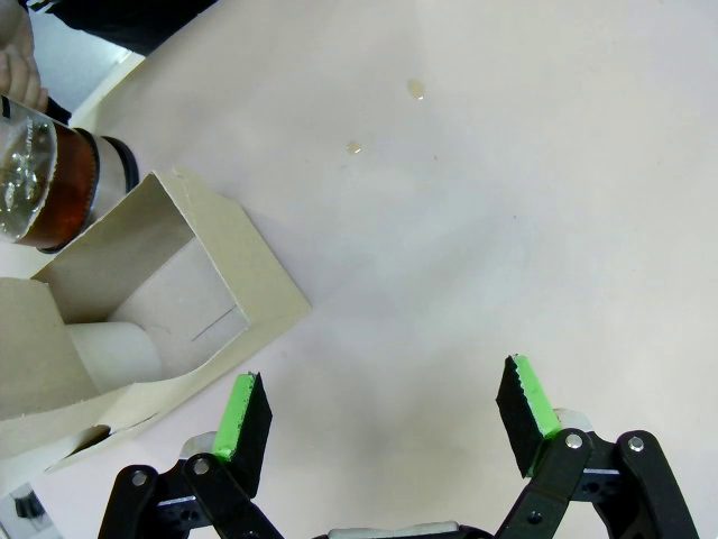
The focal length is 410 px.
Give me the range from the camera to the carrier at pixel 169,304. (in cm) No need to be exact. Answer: 26 cm.
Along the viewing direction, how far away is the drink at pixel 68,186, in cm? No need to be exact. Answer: 21 cm.
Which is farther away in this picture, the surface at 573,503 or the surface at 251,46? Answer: The surface at 251,46.
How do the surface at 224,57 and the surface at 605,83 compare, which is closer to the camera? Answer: The surface at 605,83.
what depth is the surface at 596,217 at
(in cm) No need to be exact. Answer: 22 cm.
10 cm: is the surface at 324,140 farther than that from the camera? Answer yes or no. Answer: Yes.
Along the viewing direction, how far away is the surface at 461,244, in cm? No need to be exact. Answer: 23 cm.
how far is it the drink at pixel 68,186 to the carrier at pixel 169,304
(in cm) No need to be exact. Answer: 11 cm.
